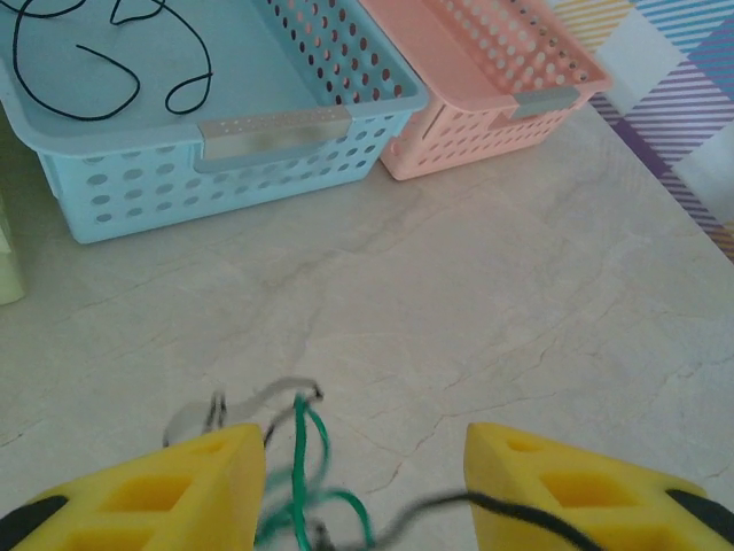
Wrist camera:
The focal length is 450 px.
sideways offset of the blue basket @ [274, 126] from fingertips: left by 4.0cm
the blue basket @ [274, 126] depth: 21.0cm
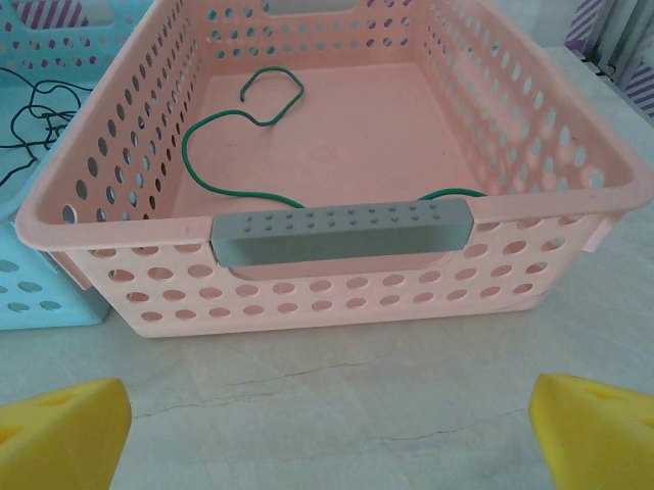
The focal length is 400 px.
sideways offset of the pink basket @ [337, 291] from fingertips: right by 0.4cm
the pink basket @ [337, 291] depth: 16.1cm
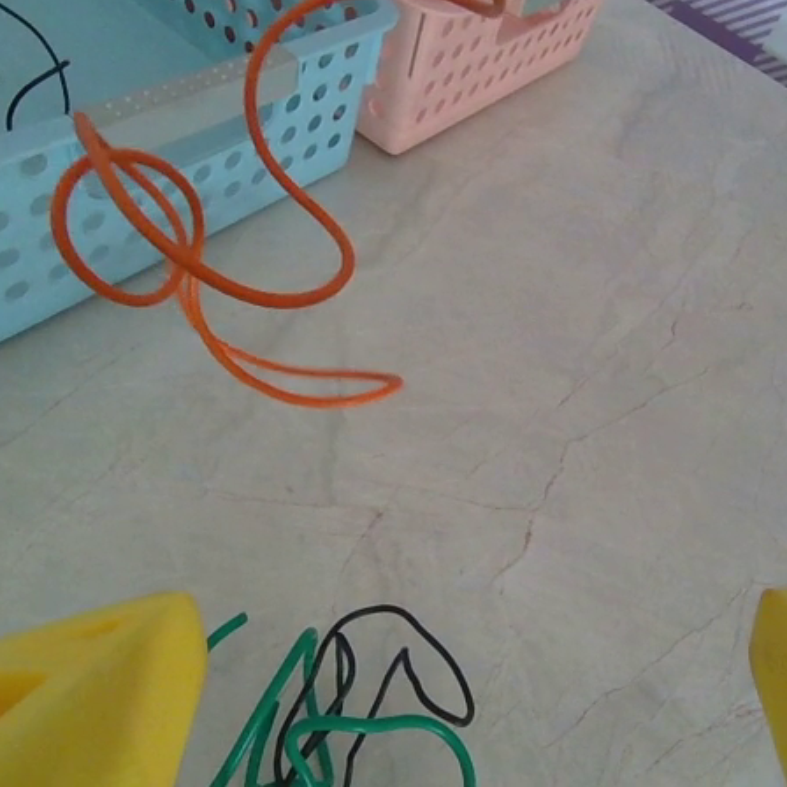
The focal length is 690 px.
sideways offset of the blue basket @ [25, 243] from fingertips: left by 13.9cm
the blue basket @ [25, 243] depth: 21.3cm
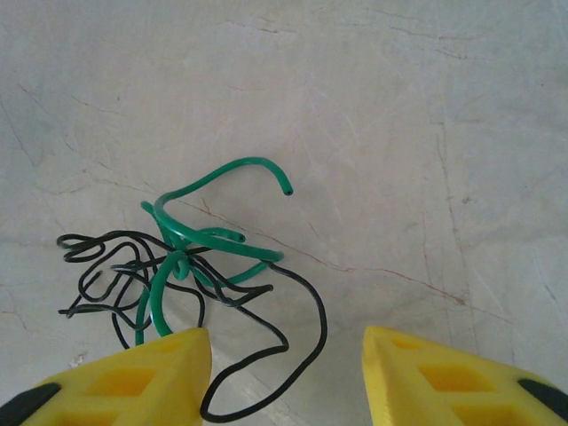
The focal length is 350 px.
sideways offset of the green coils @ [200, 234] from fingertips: left by 2.8cm
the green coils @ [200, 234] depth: 11.5cm
